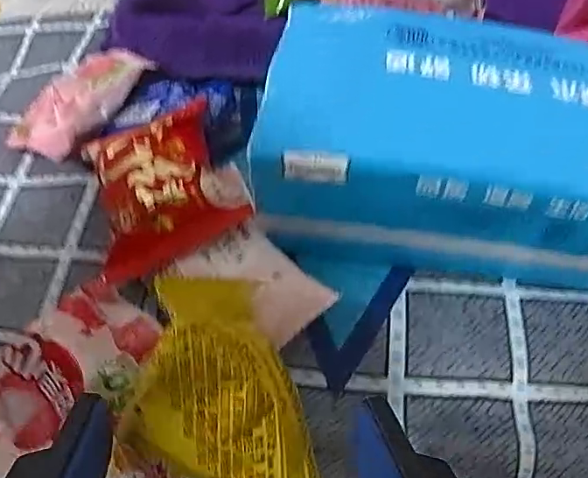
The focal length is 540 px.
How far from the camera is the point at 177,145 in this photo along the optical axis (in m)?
0.182

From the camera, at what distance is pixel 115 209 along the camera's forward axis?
17.1cm

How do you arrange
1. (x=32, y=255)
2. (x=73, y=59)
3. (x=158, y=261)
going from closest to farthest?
(x=158, y=261) → (x=32, y=255) → (x=73, y=59)

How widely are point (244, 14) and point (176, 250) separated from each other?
17.4cm

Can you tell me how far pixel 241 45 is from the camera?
0.225 m

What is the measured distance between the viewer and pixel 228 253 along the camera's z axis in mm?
172

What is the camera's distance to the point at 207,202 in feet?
0.569

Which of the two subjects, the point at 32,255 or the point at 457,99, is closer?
the point at 457,99

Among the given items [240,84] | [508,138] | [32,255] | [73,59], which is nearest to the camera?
[508,138]

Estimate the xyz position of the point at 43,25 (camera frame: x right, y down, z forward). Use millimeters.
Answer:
(-148, -133, 286)

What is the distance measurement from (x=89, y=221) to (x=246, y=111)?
3.27 inches

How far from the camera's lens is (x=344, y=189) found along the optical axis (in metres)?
0.157

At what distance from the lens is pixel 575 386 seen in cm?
16.0

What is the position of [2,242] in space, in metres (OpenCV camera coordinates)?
(-0.120, 0.000, 0.200)

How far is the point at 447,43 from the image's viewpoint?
0.172 meters

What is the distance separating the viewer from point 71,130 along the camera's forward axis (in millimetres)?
212

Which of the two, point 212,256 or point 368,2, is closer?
point 212,256

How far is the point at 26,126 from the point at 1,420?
0.140m

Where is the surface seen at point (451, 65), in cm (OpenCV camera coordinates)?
(5.2, -5.6, 16.5)

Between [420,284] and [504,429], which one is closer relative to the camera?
[504,429]

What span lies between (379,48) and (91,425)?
5.56 inches

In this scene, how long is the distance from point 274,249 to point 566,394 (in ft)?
0.359

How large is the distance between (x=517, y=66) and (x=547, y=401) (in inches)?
4.33
